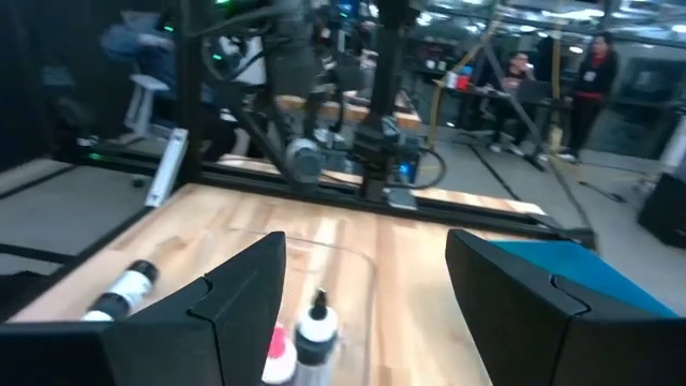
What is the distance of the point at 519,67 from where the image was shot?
4158 mm

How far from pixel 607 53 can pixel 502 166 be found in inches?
73.18

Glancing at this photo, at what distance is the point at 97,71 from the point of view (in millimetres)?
2765

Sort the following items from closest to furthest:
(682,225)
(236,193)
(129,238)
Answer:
(129,238), (236,193), (682,225)

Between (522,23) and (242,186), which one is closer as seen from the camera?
(242,186)

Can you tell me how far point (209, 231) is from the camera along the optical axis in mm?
537

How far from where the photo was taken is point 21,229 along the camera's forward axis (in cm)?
182.3

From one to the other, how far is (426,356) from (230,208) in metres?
0.400

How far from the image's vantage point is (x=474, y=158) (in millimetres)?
4043

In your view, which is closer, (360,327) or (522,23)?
(360,327)

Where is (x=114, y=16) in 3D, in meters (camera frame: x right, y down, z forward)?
(-1.905, -1.447, 2.870)

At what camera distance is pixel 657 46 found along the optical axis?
3.898 m

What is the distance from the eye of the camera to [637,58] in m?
3.974

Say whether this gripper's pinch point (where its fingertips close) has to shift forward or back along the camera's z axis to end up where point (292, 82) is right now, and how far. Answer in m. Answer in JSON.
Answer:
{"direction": "forward", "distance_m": 0.281}

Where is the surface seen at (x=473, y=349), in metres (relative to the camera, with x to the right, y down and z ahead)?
(0.150, 0.182, 0.394)

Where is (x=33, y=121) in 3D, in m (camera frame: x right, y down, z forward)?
(-2.121, -0.467, 2.362)

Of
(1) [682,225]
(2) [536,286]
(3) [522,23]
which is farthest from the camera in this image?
(3) [522,23]

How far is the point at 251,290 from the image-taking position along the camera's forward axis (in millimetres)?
75

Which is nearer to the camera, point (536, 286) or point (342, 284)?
point (536, 286)

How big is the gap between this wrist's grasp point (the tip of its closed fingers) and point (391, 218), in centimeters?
56.6

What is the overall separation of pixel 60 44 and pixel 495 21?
4.293 m

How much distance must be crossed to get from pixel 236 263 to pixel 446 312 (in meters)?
0.420

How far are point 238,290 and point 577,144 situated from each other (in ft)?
16.708

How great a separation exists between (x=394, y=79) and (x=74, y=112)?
608 millimetres

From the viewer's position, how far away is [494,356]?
3.17 inches

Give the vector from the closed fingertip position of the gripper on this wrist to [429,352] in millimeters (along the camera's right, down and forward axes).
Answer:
(86, 160, 271)

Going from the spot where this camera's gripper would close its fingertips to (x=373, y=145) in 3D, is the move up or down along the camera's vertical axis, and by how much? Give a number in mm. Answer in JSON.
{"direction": "up", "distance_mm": 96}
